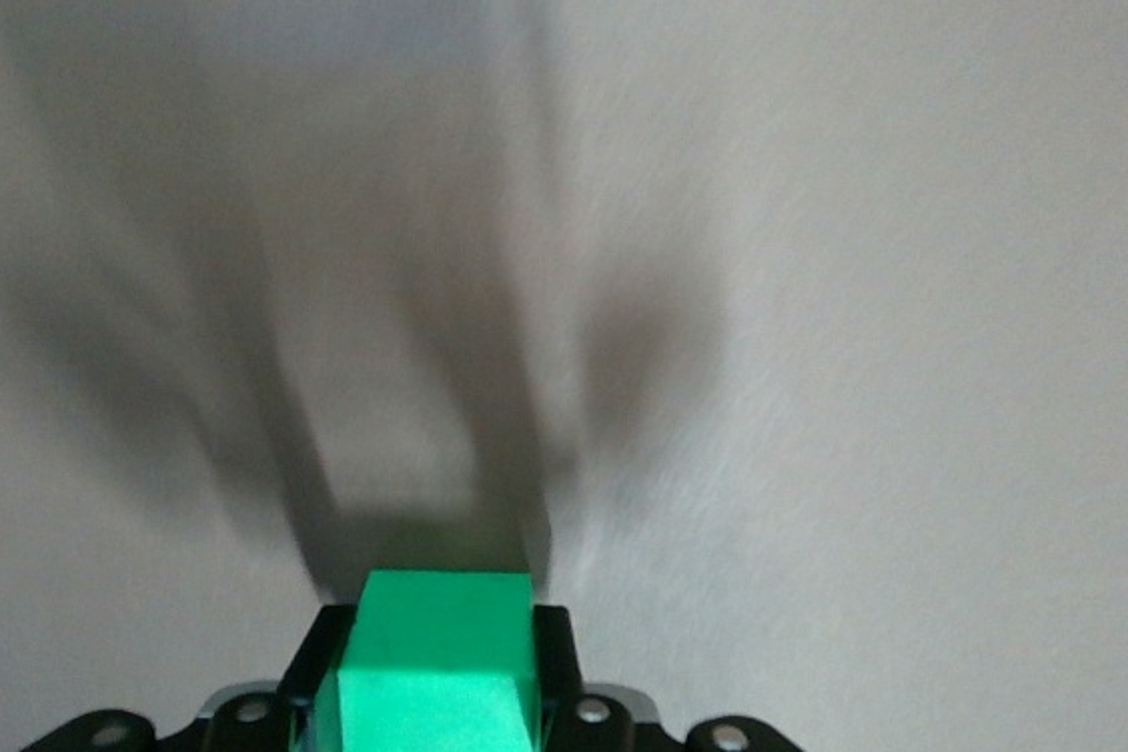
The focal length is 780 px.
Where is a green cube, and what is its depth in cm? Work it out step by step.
Position in the image: (439, 696)
Opposite edges: (341, 700), (537, 700)
Span in the image = 537 - 341 = 196 px
Actual span ≈ 3.2 cm
Depth = focal length * actual span / span in the image = 780 * 3.2 / 196 = 12.7 cm
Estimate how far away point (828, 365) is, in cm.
14.5
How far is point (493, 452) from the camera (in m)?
0.155
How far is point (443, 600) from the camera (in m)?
0.148
